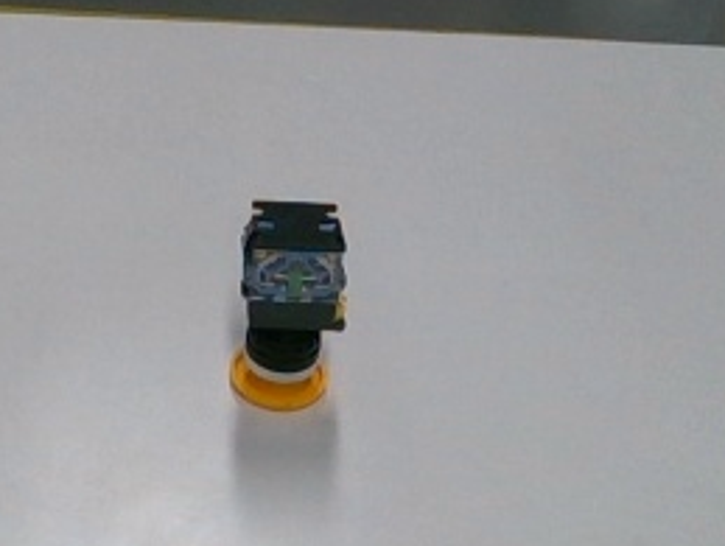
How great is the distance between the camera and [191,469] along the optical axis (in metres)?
0.400

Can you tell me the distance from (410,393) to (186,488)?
10.4 cm

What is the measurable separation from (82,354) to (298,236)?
4.34 inches

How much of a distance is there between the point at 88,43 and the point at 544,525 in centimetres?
43.1

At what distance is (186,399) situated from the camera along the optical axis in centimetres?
43.0

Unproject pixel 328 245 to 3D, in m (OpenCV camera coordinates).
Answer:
(-0.012, -0.010, 0.395)

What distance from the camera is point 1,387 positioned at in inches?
16.47

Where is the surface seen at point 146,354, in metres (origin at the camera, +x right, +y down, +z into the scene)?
(-0.087, 0.033, 0.449)

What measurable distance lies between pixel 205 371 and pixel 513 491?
0.124 m

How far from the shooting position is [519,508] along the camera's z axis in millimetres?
412

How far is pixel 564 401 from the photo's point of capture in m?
0.466

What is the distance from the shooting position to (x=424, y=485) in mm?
413

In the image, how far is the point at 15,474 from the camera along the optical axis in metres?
0.382

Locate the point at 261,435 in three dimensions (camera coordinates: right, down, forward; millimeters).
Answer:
(-38, 60, 421)

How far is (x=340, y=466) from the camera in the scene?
1.359ft

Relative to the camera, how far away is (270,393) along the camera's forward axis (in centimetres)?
43.6
